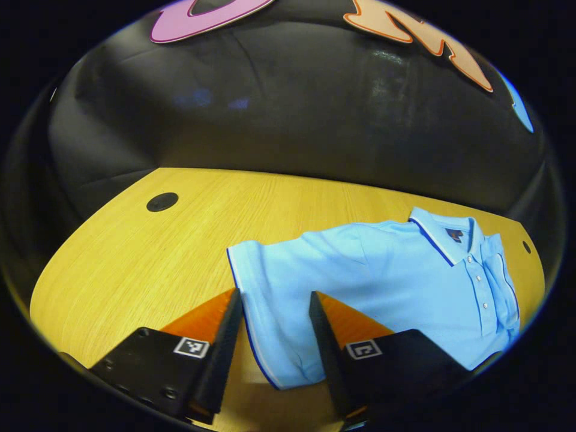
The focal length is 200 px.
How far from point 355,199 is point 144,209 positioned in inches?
12.69

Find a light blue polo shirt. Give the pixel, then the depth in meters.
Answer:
(387, 270), 0.171 meters

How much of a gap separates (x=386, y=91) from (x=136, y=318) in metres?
0.440

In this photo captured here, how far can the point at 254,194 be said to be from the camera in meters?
0.274

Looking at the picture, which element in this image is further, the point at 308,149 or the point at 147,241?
the point at 308,149

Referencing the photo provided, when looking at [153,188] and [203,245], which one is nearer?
[203,245]

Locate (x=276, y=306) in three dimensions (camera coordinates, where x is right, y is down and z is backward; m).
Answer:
(-0.009, 0.084, -0.140)

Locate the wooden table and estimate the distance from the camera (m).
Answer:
(135, 264), 0.156 m

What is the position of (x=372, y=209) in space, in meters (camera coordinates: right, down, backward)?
(0.124, -0.011, -0.259)

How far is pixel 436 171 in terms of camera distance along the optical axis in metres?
0.271

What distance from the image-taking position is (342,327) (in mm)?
90

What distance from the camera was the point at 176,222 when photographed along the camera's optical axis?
21.6 cm

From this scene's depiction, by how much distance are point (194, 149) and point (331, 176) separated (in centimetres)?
26.8

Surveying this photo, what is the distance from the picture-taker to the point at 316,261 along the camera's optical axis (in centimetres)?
18.1

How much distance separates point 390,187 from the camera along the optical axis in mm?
317

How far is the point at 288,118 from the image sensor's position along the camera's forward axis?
0.262 metres

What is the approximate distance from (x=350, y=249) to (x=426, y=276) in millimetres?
100

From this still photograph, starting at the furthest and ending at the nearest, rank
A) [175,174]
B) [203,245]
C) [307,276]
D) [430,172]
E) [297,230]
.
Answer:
1. [175,174]
2. [430,172]
3. [297,230]
4. [203,245]
5. [307,276]

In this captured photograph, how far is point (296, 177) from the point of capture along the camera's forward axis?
1.075ft
